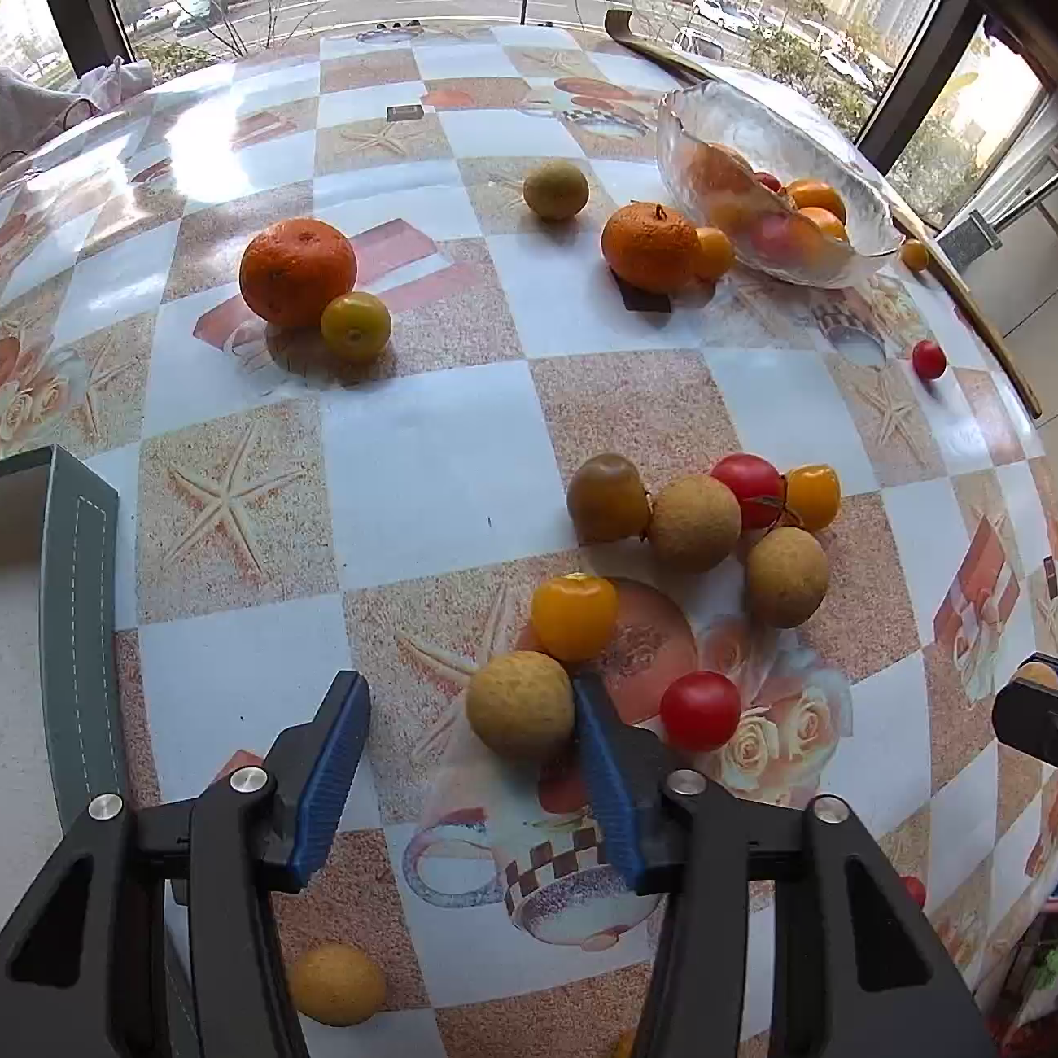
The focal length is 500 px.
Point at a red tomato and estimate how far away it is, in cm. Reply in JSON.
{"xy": [700, 710], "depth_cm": 11.1}
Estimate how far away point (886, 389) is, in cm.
16.1
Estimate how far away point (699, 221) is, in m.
0.163
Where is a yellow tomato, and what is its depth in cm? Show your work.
Position in the image: (574, 611)
Opposite edges: (574, 573), (574, 661)
Apparent size = 661 - 573 = 88 px
True size ≈ 2.1 cm
Distance = focal length * true size / apparent size = 500 * 2.1 / 88 = 11.9 cm
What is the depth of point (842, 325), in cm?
16.9
